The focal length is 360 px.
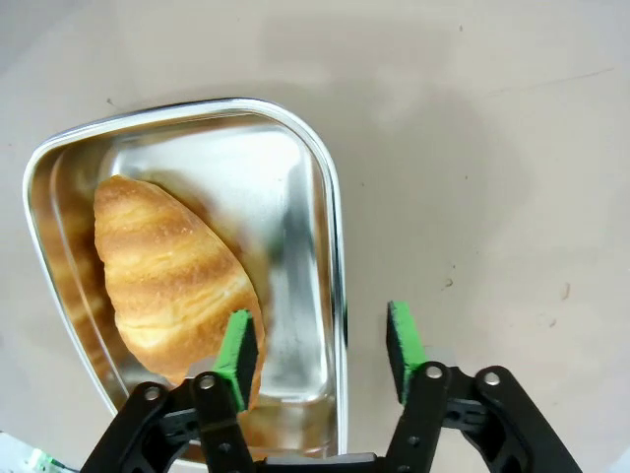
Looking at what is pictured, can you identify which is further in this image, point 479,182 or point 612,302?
point 612,302

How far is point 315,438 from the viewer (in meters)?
0.195

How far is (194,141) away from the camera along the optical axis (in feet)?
0.498

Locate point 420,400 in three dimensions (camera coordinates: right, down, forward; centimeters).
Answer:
(2.8, 4.2, 8.7)

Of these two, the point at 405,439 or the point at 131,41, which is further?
the point at 131,41

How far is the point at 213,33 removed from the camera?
0.132 meters

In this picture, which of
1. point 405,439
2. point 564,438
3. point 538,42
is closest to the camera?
point 405,439

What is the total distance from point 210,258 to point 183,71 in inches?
3.34

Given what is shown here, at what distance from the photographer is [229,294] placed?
150 mm

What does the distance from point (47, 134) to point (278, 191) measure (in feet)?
0.450

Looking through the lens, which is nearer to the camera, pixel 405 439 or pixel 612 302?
pixel 405 439

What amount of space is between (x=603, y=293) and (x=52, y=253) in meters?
0.303

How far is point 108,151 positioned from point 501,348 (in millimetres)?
243

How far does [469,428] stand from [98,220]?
16.2 cm

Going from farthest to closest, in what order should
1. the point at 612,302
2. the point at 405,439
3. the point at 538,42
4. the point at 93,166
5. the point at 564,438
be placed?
the point at 564,438
the point at 612,302
the point at 93,166
the point at 538,42
the point at 405,439

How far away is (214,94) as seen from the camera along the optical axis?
0.472 feet

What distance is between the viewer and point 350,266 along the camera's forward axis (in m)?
0.173

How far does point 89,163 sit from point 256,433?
0.177 meters

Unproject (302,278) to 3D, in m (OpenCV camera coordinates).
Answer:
(-0.006, 0.017, 0.177)

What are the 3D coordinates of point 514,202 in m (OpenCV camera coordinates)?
(0.097, -0.020, 0.155)

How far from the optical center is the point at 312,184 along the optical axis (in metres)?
0.157

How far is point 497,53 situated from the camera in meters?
0.128

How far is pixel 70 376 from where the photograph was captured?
23.2cm
